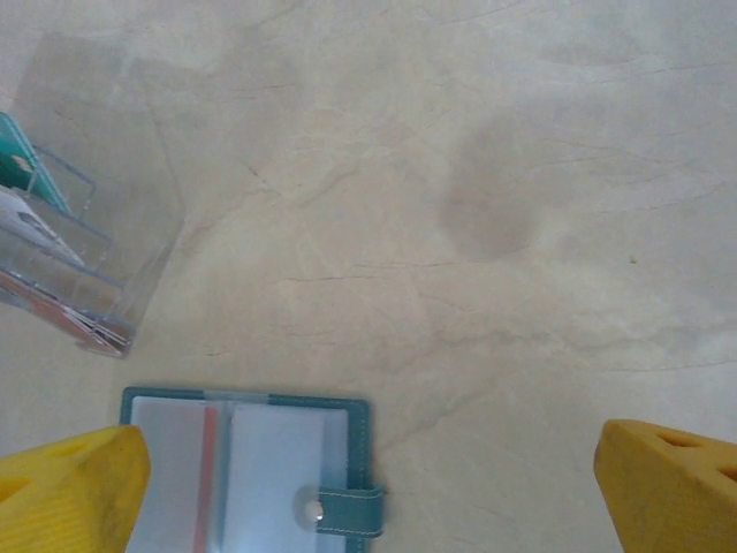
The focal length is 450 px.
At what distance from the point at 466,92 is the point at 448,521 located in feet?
0.737

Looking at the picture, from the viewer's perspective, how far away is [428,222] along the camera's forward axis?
24.6 centimetres

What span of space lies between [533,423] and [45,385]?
0.311 metres

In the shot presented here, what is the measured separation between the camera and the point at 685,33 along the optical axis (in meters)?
0.224

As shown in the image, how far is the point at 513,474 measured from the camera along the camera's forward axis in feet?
0.695

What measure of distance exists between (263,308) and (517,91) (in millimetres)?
187

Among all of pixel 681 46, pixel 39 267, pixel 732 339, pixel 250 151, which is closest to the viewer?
pixel 732 339

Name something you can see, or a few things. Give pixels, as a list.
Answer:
- clear tray [116, 196]

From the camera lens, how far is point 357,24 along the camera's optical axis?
11.10 inches

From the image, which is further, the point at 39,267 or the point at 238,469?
the point at 39,267

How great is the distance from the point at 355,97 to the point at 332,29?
0.175 ft

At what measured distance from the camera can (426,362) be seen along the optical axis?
233mm

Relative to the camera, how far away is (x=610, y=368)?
20.8cm

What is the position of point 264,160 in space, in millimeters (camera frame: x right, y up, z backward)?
(-62, 74, -284)

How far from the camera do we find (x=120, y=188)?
0.316 meters

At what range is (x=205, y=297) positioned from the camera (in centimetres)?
27.9

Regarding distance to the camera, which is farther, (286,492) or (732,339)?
(286,492)

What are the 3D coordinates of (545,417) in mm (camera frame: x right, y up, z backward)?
(86, -66, -212)
